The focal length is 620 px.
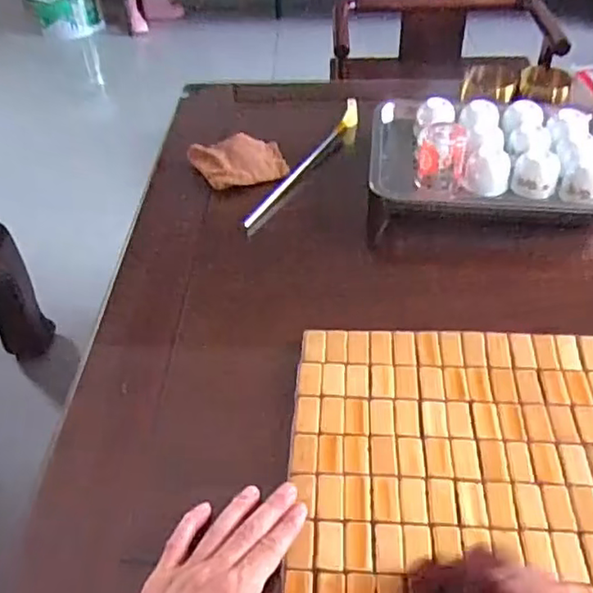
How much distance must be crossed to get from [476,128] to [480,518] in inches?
19.62

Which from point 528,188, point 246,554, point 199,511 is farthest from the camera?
point 528,188

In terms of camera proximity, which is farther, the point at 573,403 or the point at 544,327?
the point at 544,327

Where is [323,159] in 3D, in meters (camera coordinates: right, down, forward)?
(0.037, -0.187, 0.851)

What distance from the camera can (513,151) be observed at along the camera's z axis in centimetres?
75.9

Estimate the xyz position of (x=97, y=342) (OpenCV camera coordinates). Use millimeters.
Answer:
(-201, 47, 632)

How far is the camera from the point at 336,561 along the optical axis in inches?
18.15

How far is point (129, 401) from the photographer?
0.577 metres

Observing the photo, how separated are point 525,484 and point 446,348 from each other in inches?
5.73

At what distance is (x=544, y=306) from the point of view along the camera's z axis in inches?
31.07

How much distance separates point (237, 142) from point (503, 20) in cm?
111.3

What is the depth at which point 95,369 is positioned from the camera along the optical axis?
59.7 cm

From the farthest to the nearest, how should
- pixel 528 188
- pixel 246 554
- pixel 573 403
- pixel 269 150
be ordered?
pixel 269 150 → pixel 528 188 → pixel 573 403 → pixel 246 554

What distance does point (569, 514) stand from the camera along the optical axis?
47.8 cm

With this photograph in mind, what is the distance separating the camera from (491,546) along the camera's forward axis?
0.462 m

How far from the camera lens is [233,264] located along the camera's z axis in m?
0.722

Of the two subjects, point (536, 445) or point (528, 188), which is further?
point (528, 188)

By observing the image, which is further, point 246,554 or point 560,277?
point 560,277

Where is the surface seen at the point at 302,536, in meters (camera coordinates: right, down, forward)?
(0.005, 0.182, 0.473)

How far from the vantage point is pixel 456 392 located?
0.563 metres

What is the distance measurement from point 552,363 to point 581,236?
0.826 feet

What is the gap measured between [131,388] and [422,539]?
11.56 inches

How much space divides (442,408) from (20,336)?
1.051m
